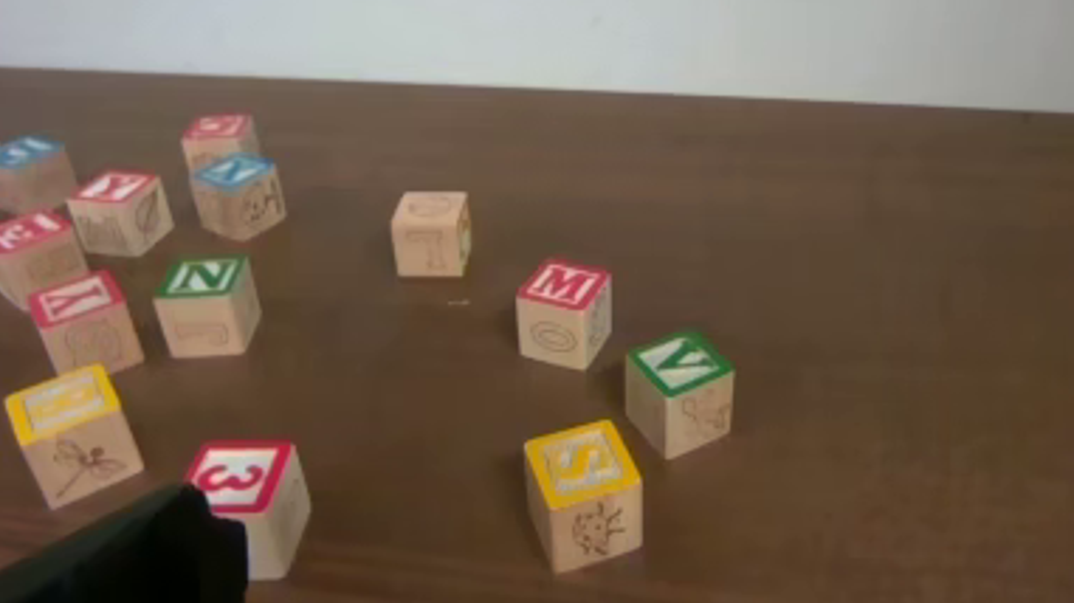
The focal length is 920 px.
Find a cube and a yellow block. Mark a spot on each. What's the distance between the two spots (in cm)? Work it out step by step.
Cube: at (243, 474), depth ≈ 28.3 cm
Yellow block: at (69, 401), depth ≈ 30.9 cm
Gap across the image ≈ 7.4 cm
Depth gap = 30.9 − 28.3 = 2.6 cm
Total distance = √(gap across the image² + depth gap²) = √(7.4² + 2.6²) = 7.8 cm
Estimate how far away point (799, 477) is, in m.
0.327
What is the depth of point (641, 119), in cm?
58.8
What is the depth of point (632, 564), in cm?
29.3
